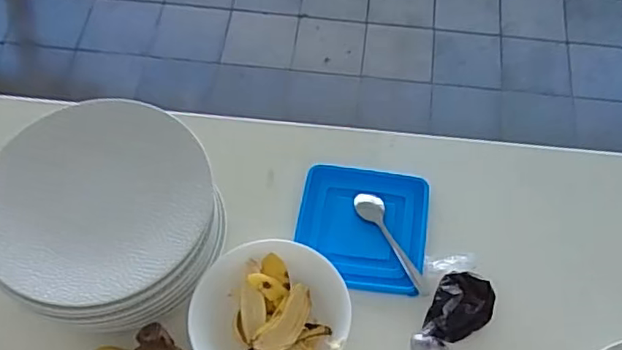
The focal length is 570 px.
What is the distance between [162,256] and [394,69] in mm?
1250

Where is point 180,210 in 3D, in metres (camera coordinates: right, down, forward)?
(-0.117, 0.033, 0.542)

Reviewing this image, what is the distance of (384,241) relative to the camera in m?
0.60

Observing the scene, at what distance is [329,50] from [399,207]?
3.794 feet

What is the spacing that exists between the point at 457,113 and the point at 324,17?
0.50 metres

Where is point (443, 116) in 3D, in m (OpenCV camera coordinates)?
(0.372, -0.162, 1.592)

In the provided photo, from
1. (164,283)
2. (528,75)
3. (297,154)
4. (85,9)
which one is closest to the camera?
(164,283)

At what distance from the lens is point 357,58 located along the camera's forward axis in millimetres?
1695

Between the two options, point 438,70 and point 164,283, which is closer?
point 164,283

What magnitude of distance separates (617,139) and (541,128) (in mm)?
210

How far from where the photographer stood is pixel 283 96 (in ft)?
5.45

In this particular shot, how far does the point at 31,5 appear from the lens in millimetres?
1911

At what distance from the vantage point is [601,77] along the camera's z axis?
5.287 feet

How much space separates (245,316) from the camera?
550 mm

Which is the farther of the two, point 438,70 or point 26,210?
point 438,70

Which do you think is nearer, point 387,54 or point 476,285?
point 476,285

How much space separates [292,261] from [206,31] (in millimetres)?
1322

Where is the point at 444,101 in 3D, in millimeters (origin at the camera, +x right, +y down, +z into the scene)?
(377, -203, 1599)

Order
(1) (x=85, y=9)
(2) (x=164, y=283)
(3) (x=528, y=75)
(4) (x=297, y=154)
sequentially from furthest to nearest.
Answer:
(1) (x=85, y=9), (3) (x=528, y=75), (4) (x=297, y=154), (2) (x=164, y=283)

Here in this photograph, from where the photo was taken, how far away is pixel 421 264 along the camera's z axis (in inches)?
23.14

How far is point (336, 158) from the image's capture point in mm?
685

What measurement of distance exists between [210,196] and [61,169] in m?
0.14

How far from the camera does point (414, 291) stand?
1.875ft
